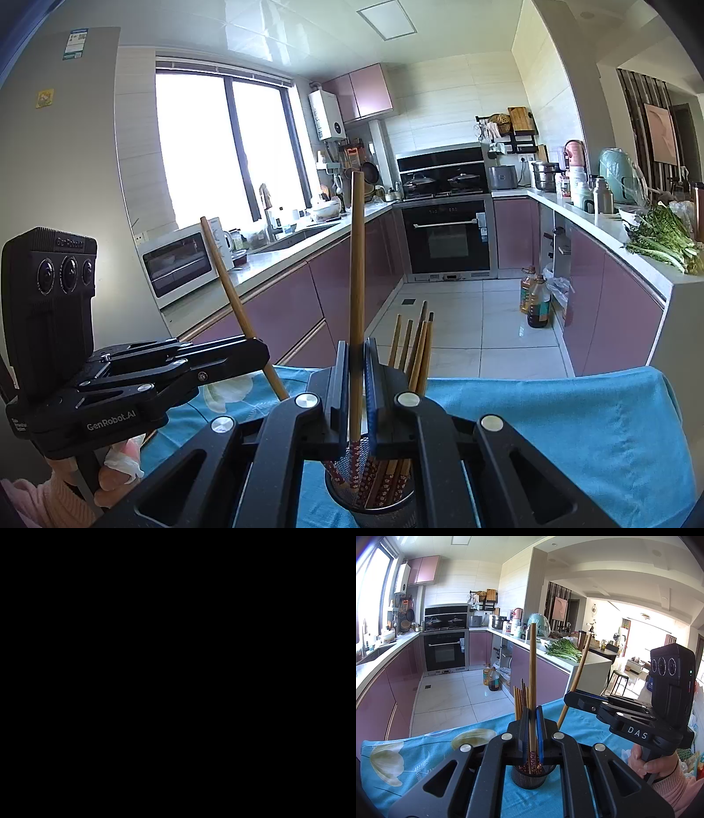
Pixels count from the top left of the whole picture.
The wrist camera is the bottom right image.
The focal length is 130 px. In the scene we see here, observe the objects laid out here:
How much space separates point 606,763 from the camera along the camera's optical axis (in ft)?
0.16

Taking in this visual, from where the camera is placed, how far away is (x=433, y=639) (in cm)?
165.3

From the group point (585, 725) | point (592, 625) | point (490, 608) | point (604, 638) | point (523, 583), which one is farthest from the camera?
point (604, 638)

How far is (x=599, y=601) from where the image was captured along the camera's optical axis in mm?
3989

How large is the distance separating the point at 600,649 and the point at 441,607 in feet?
9.82

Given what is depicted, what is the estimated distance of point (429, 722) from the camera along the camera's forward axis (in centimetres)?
104.5

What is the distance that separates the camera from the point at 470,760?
5.4 cm

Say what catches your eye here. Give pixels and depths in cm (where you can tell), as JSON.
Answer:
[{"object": "single chopstick", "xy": [532, 677]}, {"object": "holder", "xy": [532, 776], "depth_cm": 17.1}]

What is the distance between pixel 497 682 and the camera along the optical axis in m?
1.81

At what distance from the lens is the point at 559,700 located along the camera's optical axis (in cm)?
52.9

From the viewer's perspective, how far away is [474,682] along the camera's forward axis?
192.6 centimetres

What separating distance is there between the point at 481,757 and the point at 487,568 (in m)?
3.08

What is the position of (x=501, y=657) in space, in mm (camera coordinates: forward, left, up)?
(1771, 404, 250)

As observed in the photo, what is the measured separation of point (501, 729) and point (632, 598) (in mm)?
4542

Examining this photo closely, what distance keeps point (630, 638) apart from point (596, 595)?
2421 millimetres

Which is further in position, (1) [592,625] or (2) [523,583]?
(1) [592,625]

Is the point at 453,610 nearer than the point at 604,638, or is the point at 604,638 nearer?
the point at 453,610

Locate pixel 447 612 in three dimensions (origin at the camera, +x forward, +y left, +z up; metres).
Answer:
(1.869, 1.513, 1.146)
